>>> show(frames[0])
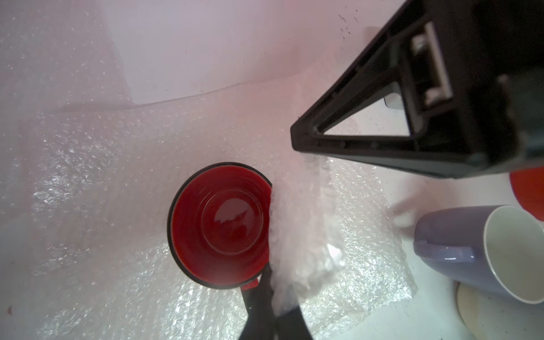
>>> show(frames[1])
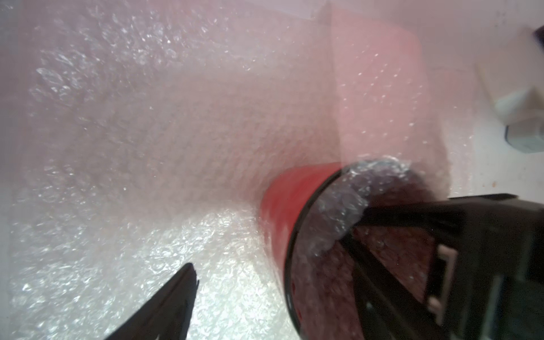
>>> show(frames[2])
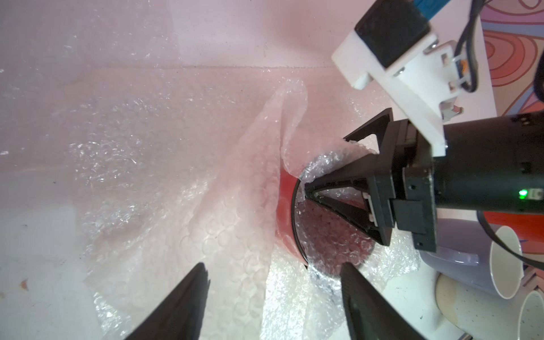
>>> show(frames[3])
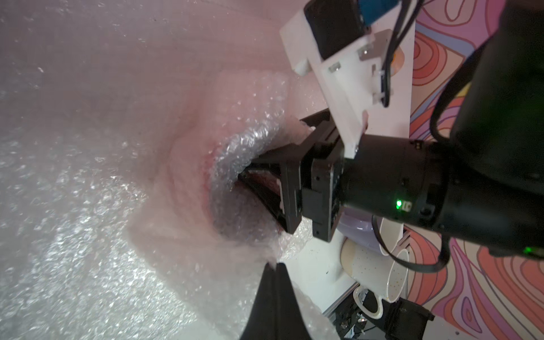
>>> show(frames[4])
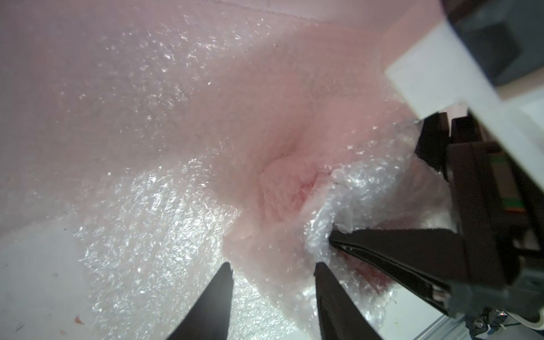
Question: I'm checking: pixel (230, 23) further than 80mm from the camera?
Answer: yes

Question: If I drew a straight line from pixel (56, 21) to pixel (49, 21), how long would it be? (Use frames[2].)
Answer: 4mm

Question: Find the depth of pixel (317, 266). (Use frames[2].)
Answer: Estimated at 138mm.

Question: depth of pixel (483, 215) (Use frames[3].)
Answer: The depth is 102mm.

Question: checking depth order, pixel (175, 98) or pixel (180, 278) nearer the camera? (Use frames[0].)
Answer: Pixel (180, 278) is closer to the camera.

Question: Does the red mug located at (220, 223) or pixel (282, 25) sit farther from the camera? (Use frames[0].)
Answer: It would be pixel (282, 25).

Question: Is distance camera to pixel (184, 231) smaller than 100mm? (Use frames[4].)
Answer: no

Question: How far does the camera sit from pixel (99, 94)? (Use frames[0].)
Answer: Looks like 238mm.

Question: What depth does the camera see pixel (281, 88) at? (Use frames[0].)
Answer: Somewhere near 281mm.

